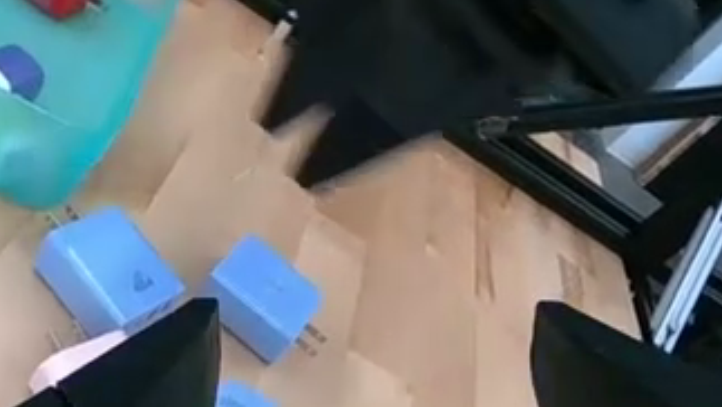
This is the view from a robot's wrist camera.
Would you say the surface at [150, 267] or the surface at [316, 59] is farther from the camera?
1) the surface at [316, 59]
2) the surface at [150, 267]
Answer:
2
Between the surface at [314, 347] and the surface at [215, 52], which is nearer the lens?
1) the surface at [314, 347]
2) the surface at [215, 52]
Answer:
1
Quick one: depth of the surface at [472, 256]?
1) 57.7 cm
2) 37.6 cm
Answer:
1
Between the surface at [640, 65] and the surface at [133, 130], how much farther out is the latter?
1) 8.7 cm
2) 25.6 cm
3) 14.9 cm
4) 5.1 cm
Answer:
2
